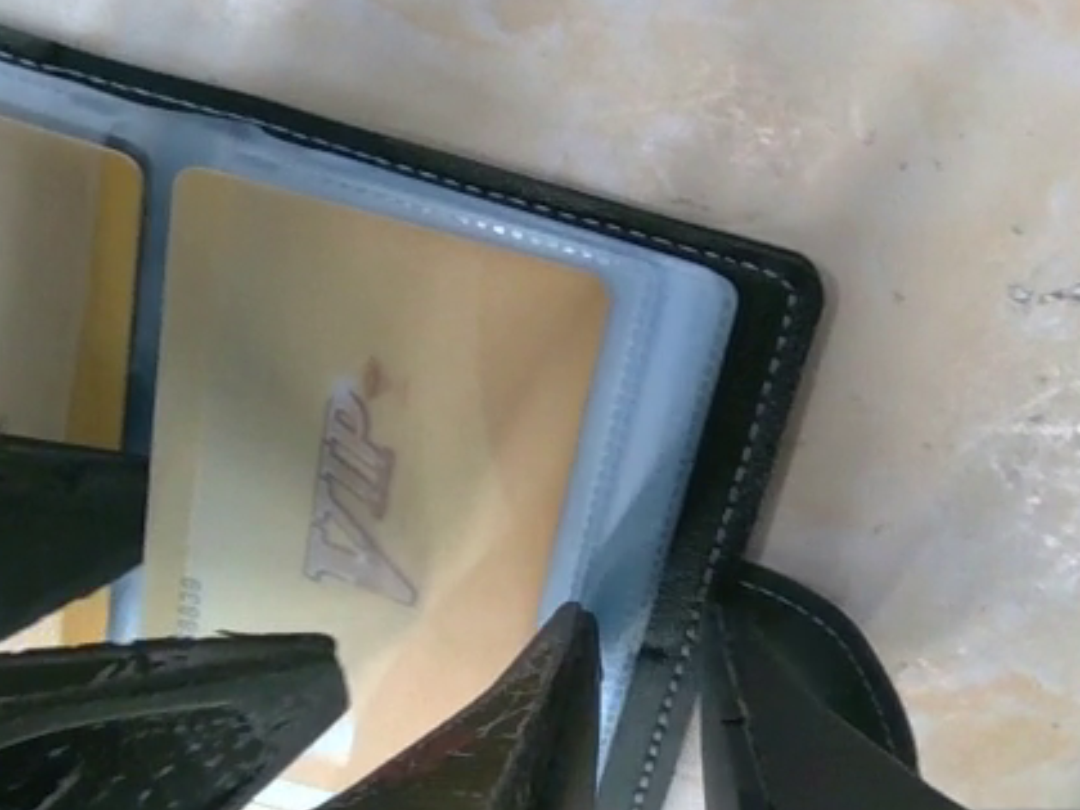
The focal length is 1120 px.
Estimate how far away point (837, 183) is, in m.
0.133
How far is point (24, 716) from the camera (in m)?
0.097
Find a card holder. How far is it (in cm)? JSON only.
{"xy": [178, 155], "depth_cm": 13.5}
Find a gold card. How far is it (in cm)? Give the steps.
Position in the image: (374, 345)
Edges: (154, 453), (555, 545)
Size in pixels = √((555 − 154)² + (545 − 453)²) = 411 px
Real size ≈ 5.5 cm
Depth = focal length × real size / size in pixels = 1120 × 5.5 / 411 = 15.0 cm
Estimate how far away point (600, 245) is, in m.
0.132
